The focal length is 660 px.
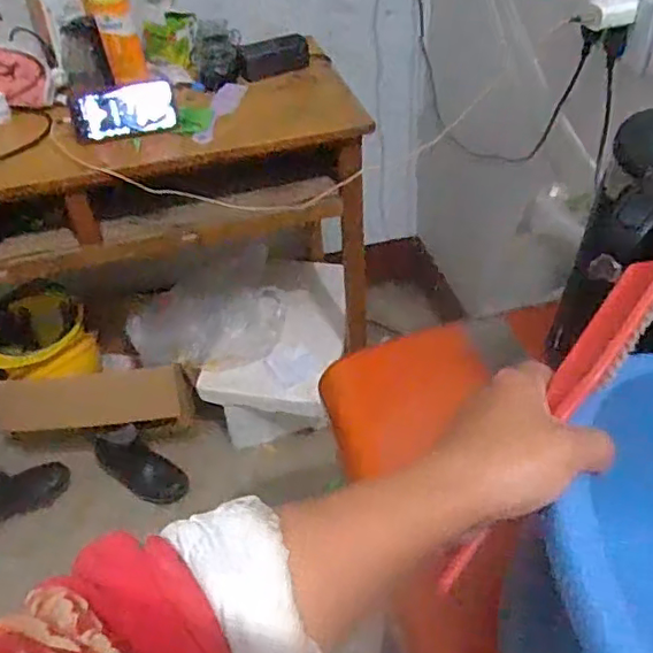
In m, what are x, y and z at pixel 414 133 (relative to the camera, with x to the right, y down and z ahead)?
(0.183, -0.400, 1.370)

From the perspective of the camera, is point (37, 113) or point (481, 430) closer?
point (481, 430)

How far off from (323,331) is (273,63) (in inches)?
22.09

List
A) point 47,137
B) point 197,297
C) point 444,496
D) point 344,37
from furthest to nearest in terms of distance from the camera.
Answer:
point 197,297
point 344,37
point 47,137
point 444,496

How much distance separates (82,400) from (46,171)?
23.32 inches

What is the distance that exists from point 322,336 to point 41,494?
65.1 cm

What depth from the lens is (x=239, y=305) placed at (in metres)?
1.315

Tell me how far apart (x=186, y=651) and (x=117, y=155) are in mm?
819

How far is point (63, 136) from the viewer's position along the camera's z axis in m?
0.912

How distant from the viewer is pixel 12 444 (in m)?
1.304

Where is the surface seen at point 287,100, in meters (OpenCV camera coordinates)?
(-0.058, -0.338, 0.986)

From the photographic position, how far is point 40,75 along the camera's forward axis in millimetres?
946

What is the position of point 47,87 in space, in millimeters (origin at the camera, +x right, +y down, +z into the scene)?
(-405, -347, 957)

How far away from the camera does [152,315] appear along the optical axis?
129.9 cm

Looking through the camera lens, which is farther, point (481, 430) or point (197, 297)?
point (197, 297)

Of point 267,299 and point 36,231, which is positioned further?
point 267,299

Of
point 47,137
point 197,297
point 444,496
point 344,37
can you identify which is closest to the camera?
point 444,496

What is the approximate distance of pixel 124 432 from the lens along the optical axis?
1.279 metres

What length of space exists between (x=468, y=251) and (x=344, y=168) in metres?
0.324

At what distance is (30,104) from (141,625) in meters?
0.922

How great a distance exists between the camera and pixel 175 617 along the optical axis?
223 millimetres

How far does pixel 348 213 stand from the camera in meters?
1.082

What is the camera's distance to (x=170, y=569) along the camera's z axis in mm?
235
